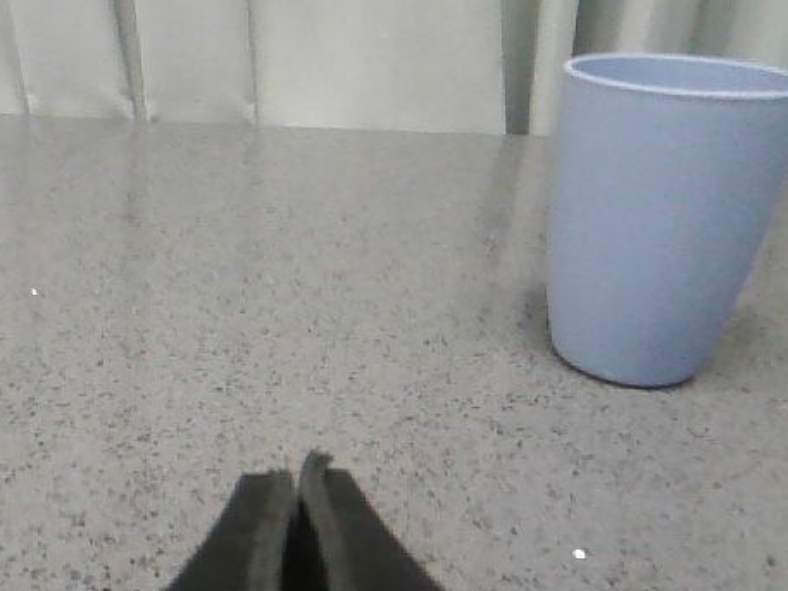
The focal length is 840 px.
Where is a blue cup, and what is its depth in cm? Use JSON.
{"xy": [676, 145], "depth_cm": 25.5}
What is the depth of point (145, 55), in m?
0.647
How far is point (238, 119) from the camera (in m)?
0.671
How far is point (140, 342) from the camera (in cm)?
33.2
